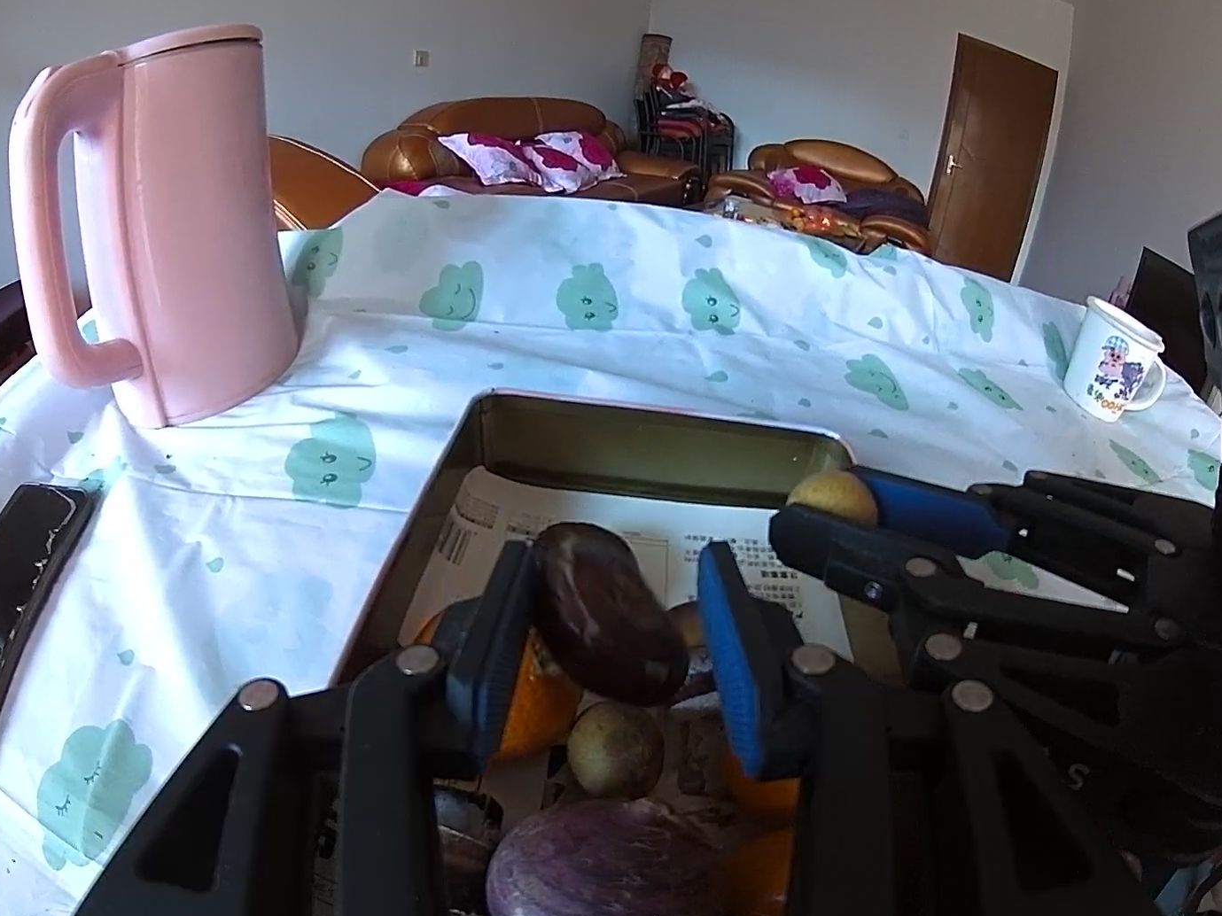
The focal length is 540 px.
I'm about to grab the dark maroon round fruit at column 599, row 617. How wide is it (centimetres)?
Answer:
2.3 centimeters wide.
